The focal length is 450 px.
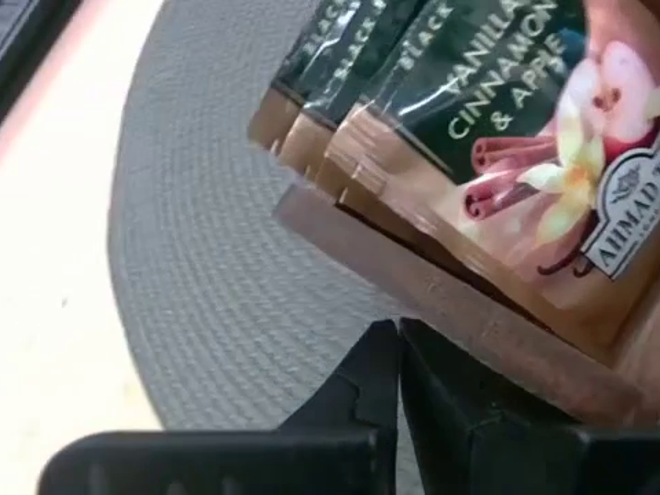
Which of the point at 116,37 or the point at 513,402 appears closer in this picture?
the point at 513,402

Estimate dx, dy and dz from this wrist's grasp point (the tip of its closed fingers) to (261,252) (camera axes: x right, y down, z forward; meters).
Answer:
(-0.041, -0.018, 0.062)

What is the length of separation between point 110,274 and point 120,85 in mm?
111

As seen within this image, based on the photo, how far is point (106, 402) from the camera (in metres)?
0.19

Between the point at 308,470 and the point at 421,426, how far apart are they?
0.05m

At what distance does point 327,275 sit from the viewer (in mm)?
154

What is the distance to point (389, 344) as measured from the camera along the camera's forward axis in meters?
0.09

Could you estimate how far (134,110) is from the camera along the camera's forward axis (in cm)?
23.8

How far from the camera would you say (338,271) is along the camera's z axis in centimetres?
15.2

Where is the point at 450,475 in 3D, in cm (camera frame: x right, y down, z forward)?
(1.8, 3.5, 6.6)

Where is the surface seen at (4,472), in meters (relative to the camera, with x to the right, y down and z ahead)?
(-0.148, 0.102, 0.207)

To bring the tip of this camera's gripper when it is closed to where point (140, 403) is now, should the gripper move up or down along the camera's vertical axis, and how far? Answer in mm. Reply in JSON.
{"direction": "down", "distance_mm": 42}

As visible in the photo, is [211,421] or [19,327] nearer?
[211,421]

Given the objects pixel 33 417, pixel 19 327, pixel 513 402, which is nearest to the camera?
pixel 513 402

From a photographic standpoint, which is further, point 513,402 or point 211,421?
point 211,421

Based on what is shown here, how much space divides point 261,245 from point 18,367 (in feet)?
0.49

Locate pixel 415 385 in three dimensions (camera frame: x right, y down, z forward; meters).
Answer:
(0.016, 0.026, 0.083)

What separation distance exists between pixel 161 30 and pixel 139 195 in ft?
0.32

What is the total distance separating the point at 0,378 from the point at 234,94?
18.3 centimetres

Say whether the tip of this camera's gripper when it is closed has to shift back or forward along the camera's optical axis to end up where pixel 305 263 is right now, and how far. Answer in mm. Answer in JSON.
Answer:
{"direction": "forward", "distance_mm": 51}

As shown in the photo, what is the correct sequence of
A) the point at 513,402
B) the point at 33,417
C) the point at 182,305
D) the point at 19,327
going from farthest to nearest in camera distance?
the point at 19,327, the point at 33,417, the point at 182,305, the point at 513,402

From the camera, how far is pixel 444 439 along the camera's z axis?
68 mm

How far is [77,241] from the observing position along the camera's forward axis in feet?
0.75

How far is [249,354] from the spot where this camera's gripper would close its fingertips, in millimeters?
71

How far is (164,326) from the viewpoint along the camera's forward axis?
0.604 ft

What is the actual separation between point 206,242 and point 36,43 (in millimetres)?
229

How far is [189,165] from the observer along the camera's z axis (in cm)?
20.5
